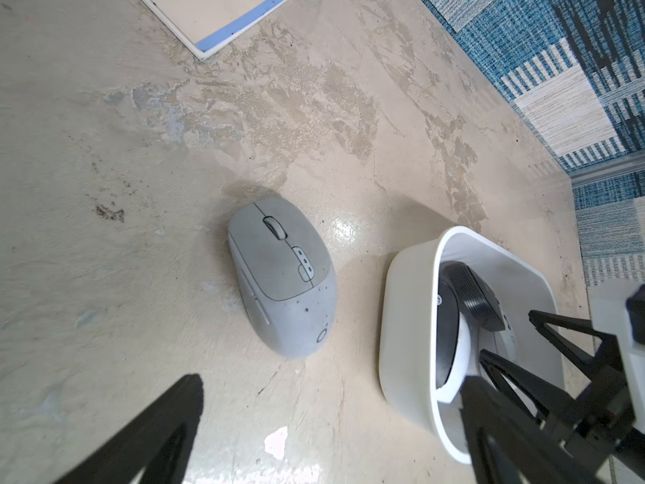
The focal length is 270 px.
Which way, and how far, should the hand shift sideways to be centered on the grey mouse?
[1] right by 3.2 cm
[2] left by 3.2 cm
[2]
Please tell me the depth of the grey mouse as seen from the camera.
[1] 15.9 cm
[2] 7.4 cm
[1]
